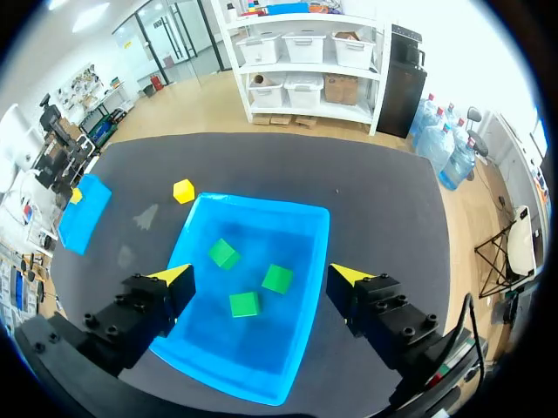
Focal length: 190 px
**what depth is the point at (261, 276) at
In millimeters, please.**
Approx. 241 millimeters

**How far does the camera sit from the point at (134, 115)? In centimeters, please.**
Approx. 258.2 centimeters

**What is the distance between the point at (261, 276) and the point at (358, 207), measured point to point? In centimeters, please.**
Approx. 18.3 centimeters

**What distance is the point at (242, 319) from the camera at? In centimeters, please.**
Approx. 21.4 centimeters

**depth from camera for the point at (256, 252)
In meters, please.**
Approx. 0.260 meters

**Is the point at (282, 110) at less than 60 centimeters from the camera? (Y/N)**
N

